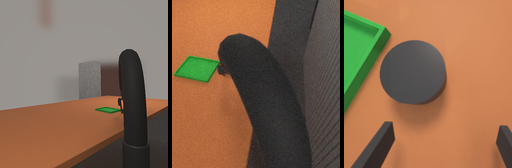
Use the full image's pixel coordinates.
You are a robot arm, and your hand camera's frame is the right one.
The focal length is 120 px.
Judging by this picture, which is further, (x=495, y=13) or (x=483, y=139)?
(x=495, y=13)

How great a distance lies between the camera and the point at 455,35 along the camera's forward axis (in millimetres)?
137

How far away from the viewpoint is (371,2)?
0.544ft

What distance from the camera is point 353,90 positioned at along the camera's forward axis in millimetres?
139

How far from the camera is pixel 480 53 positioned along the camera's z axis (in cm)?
12.7

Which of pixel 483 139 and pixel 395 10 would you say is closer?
pixel 483 139

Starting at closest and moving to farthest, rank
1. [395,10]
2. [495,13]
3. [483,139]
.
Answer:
1. [483,139]
2. [495,13]
3. [395,10]

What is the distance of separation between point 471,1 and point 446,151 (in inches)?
6.59

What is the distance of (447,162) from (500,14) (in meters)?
0.17

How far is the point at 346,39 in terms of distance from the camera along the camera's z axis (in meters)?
0.16

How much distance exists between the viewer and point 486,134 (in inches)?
4.37

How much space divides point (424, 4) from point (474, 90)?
0.12m

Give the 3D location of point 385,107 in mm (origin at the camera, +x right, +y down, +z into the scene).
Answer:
(-42, 24, 136)

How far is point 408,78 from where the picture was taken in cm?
10.8

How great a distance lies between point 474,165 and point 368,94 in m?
0.13

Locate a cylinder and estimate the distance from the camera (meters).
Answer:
(413, 72), 0.108 meters

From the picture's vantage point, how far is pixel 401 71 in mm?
110

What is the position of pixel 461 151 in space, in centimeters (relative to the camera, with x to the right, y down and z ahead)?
(3.2, 6.3, 11.3)
